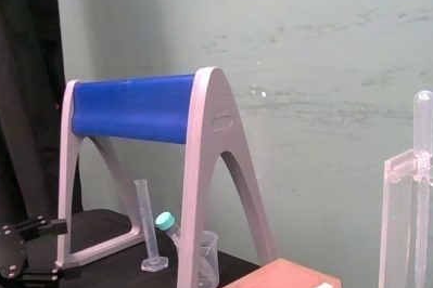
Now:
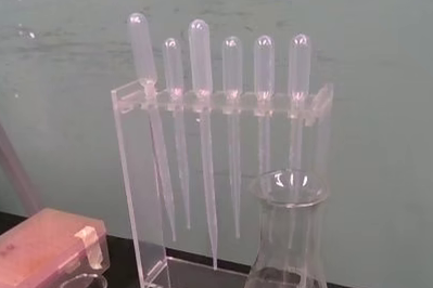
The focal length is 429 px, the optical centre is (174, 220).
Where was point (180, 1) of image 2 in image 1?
[430, 64]
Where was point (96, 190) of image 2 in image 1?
[301, 241]
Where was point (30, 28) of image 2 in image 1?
[263, 88]
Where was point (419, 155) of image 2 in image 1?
out of view
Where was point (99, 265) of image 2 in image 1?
out of view
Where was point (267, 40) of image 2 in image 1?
out of view
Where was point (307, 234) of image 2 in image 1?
out of view
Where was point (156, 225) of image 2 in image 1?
out of view
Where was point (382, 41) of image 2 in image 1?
out of view
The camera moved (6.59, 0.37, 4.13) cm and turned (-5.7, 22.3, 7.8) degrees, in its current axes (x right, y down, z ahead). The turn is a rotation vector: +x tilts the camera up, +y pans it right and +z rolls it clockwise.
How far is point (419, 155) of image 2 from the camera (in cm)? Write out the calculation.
In image 1: out of view, so can't triangulate
Depth ≈ 54.3 cm
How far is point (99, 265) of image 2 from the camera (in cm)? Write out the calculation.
In image 1: out of view, so can't triangulate
Depth ≈ 43.1 cm
